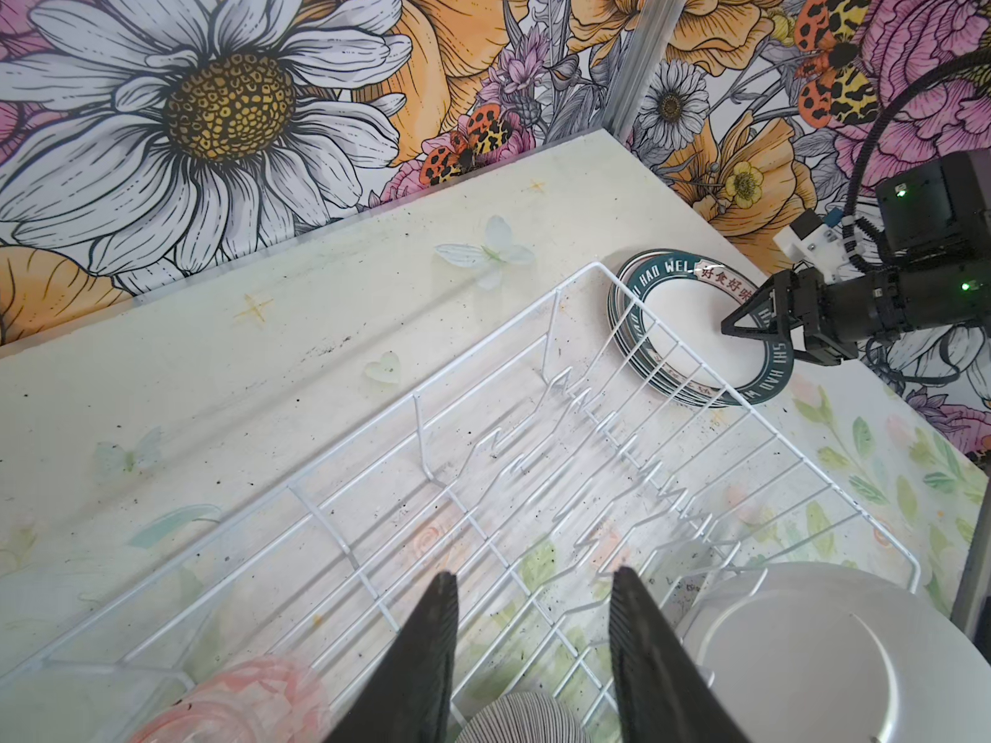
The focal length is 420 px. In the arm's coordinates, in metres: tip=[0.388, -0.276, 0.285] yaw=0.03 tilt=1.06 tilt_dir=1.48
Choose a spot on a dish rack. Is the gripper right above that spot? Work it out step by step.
Dish rack: at (532, 473)
Going straight down, the gripper lands at: (457, 635)
Offset right in the image ≈ 0.059 m
Offset up in the image ≈ 0.119 m
Image right, in the arm's axes = (cos(yaw), sin(yaw)) = (cos(0.03), sin(0.03)) = (1.000, 0.030)
Image up, in the arm's axes = (-sin(yaw), cos(yaw)) = (-0.030, 1.000)
Move = offset right · image right + offset up · image up = 0.059 · (1.000, 0.030) + 0.119 · (-0.030, 1.000) = (0.055, 0.121) m
Goal = tip + move = (0.388, -0.276) + (0.055, 0.121) = (0.443, -0.155) m
Length of the move = √(0.055² + 0.121²) = 0.133 m
Lined up (within 0.02 m)? 0.133 ≥ 0.02, so no
